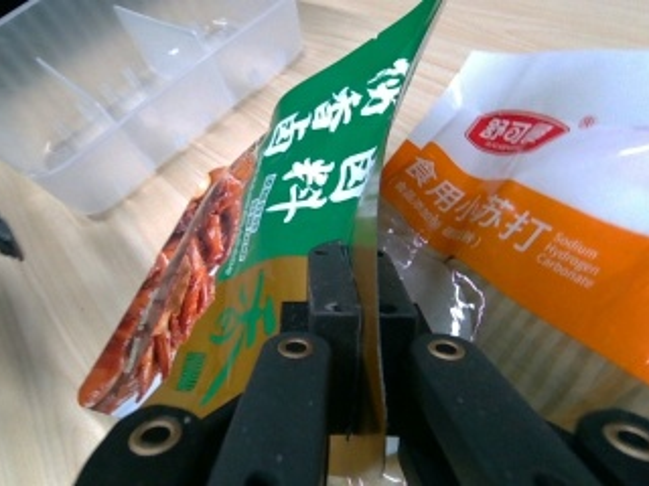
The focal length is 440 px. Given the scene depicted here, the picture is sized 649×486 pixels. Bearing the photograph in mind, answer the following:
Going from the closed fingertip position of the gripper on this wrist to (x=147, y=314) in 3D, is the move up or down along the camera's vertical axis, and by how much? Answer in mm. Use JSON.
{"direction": "down", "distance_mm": 30}

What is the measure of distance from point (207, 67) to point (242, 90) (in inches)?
1.48

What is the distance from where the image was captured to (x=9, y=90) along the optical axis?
0.32m

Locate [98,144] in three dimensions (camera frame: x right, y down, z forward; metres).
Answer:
(-0.136, -0.059, 0.257)

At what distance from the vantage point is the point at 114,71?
369mm

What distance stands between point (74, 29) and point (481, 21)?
310mm

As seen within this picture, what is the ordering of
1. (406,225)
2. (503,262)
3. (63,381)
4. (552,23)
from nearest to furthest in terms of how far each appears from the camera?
1. (503,262)
2. (406,225)
3. (63,381)
4. (552,23)

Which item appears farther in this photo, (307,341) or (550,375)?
(550,375)

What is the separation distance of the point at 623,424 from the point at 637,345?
77 mm

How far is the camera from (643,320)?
0.12m

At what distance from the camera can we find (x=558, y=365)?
0.428 ft

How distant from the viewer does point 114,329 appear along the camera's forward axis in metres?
0.24

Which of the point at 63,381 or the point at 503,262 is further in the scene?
the point at 63,381

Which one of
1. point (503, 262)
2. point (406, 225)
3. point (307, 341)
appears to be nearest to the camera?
point (307, 341)

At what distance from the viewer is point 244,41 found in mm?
295

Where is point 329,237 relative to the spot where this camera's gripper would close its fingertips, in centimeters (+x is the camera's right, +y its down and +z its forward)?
(-0.1, -1.0, 1.4)

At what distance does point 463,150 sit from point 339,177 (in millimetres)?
87

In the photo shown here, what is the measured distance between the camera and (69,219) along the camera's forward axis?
0.30 metres

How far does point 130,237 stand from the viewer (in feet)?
0.91

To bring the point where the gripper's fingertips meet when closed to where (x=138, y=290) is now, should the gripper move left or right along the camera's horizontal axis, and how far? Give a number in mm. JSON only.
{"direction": "left", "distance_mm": 109}

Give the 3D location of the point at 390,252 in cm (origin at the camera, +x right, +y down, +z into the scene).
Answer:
(2.6, 0.4, 17.8)

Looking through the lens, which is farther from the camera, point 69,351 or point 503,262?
point 69,351

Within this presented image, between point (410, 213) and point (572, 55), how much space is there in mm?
89

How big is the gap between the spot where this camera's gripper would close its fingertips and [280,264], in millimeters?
39

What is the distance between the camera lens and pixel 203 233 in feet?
0.82

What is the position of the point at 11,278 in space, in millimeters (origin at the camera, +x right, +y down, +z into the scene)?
(-210, 24, 281)

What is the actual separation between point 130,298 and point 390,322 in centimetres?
21.0
